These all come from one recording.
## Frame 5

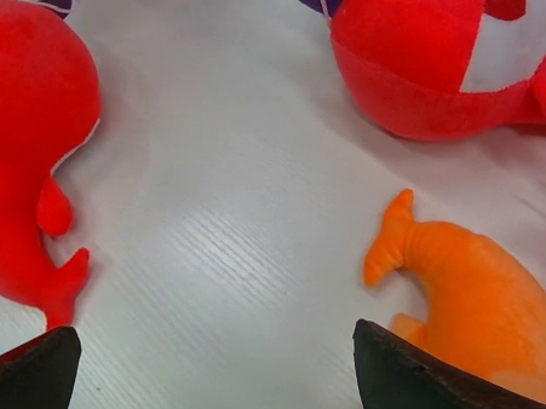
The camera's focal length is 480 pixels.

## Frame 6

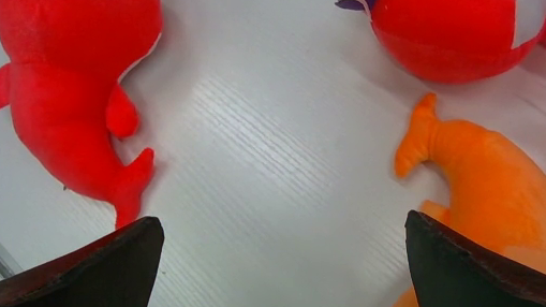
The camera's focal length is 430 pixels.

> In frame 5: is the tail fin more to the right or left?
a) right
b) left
a
